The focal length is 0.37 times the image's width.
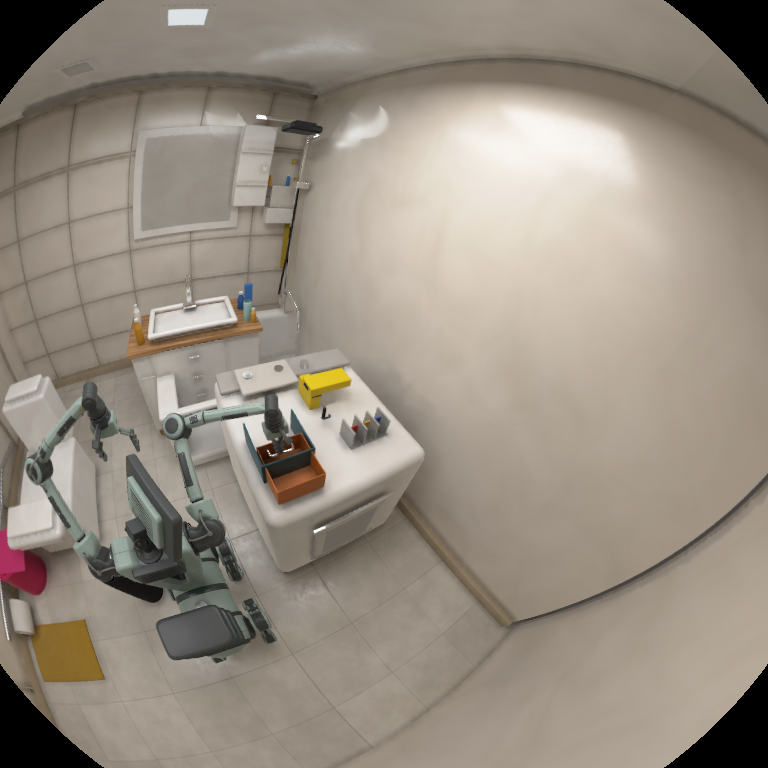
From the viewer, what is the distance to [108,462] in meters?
1.425

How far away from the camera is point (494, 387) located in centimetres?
119.3

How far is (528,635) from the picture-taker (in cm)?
107.1

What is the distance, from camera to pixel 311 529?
1070 mm

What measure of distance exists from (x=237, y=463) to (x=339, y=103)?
8.448 ft

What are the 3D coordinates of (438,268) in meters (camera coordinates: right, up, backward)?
(0.260, 0.550, -1.273)

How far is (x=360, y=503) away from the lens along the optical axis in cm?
119.5

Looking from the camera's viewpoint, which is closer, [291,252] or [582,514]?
[582,514]

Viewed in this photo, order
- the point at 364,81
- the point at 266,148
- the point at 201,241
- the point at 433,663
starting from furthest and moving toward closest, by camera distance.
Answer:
the point at 201,241, the point at 266,148, the point at 364,81, the point at 433,663

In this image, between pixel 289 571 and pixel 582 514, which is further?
pixel 289 571

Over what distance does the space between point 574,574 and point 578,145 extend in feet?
5.979

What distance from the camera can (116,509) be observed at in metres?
1.220

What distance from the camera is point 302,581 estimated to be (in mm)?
1374

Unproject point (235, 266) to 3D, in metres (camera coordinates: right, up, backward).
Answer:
(-1.484, 1.174, -2.434)

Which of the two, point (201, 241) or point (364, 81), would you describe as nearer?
point (364, 81)

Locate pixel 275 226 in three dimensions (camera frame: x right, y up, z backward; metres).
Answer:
(-1.080, 1.568, -2.417)

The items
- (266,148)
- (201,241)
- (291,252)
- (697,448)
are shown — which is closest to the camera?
(697,448)

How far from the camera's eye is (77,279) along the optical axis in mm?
1361

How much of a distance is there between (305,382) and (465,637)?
1819mm

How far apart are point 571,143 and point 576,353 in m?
0.795

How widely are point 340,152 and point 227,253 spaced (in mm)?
1449

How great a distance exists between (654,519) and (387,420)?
1.240 metres

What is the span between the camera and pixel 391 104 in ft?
3.702
